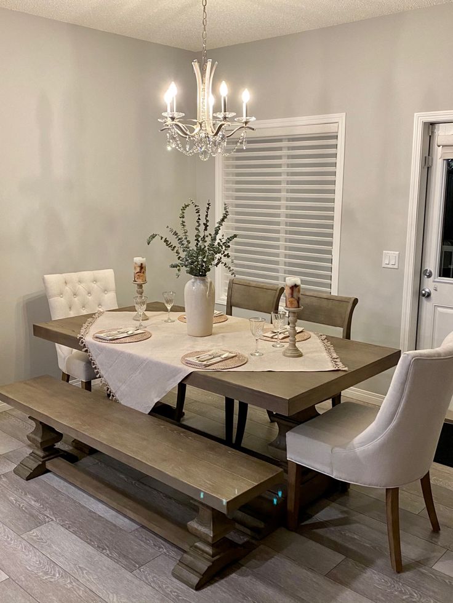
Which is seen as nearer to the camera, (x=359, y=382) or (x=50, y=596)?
(x=50, y=596)

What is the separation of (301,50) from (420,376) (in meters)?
3.08

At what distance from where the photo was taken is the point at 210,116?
328 centimetres

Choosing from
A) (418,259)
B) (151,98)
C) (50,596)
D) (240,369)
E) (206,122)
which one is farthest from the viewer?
(151,98)

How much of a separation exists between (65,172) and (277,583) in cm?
324

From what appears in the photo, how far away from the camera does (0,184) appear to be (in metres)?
4.01

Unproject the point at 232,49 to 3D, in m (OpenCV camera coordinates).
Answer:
(0.05, -2.09, 4.84)

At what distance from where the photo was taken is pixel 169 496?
10.0ft

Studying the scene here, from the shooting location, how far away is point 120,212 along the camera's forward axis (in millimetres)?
4805

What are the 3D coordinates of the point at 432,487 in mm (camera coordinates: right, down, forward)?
(1114, 1006, 3158)

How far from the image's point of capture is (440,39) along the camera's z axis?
371 cm

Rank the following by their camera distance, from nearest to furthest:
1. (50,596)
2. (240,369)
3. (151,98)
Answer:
(50,596) → (240,369) → (151,98)

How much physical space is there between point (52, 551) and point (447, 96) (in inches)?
135

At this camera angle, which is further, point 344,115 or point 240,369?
point 344,115

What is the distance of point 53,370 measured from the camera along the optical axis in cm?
453

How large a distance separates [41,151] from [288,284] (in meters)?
2.38

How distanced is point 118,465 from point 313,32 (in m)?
3.33

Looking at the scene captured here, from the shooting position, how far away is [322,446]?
8.20 feet

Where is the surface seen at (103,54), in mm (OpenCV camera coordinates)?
(-945, -1895, 4484)

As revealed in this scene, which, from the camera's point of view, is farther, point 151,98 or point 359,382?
point 151,98

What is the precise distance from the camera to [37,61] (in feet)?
13.5

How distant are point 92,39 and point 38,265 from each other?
5.71 feet

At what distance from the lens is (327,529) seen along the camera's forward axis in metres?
2.75
